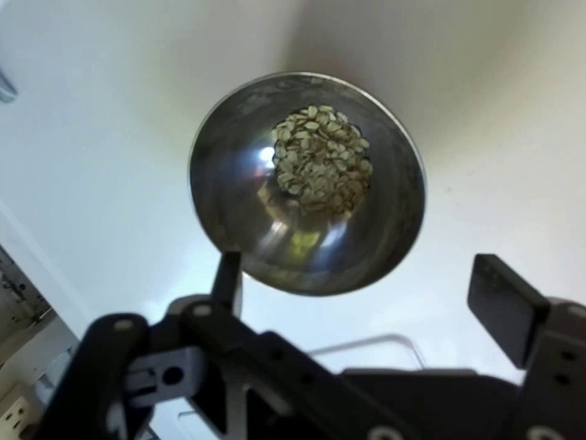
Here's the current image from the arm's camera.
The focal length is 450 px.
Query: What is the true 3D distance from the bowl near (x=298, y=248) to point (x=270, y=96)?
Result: Roughly 8.6 centimeters in a straight line.
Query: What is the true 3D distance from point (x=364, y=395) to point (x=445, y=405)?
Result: Roughly 2.0 centimeters in a straight line.
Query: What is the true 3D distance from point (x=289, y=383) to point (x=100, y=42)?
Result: Roughly 27.0 centimeters in a straight line.
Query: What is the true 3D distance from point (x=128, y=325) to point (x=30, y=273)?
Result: Roughly 36.2 centimeters in a straight line.
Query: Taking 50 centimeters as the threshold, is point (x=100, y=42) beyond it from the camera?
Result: Nope
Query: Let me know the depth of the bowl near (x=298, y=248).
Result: Approximately 25.7 centimeters.
